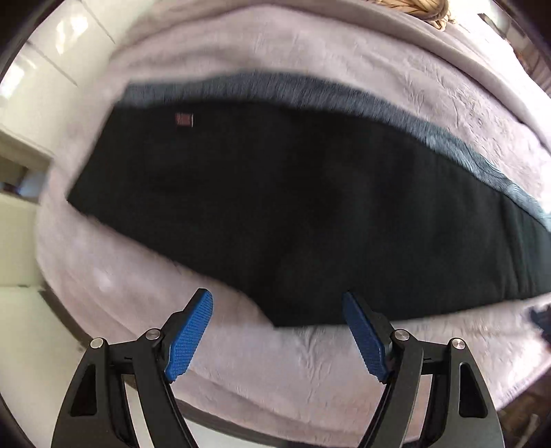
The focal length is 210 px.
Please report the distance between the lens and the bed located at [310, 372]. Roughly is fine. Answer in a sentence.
The camera is 15 centimeters from the bed located at [310, 372].

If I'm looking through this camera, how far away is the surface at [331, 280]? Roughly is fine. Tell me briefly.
Looks like 15 centimeters.

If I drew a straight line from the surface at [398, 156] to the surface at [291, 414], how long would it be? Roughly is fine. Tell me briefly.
Roughly 26 centimeters.

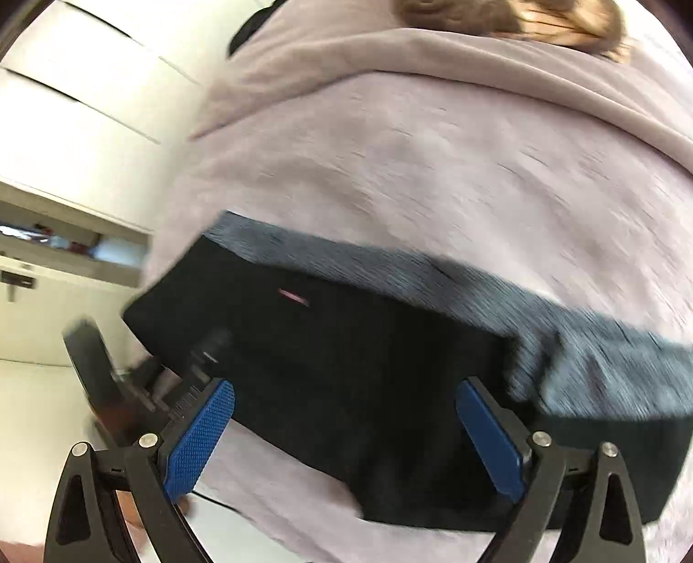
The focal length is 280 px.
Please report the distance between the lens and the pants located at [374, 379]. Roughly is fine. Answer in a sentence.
The camera is 21 centimeters from the pants located at [374, 379].

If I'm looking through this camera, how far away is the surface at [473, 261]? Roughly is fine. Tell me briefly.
Looks like 19 centimeters.

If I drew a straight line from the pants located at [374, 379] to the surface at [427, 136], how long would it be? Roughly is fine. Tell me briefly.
Roughly 22 centimeters.

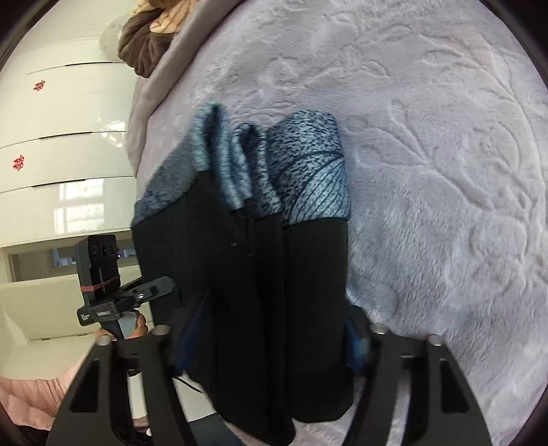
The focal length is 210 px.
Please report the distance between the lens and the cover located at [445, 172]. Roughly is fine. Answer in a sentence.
The camera is 6 centimeters from the cover located at [445, 172].

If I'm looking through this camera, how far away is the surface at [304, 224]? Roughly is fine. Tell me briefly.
Looks like 8 centimeters.

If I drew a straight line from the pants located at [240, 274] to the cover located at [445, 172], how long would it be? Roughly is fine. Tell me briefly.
Roughly 10 centimeters.

